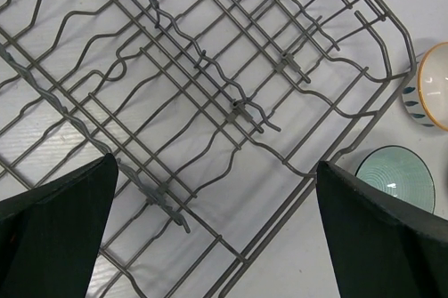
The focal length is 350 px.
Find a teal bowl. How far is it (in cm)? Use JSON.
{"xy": [394, 168], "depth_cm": 40.8}
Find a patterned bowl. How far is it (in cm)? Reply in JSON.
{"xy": [447, 96], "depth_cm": 47.0}
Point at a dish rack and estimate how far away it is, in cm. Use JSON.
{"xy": [224, 41], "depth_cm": 39.5}
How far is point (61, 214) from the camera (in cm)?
10.2
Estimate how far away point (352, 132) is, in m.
0.435
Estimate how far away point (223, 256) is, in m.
0.376
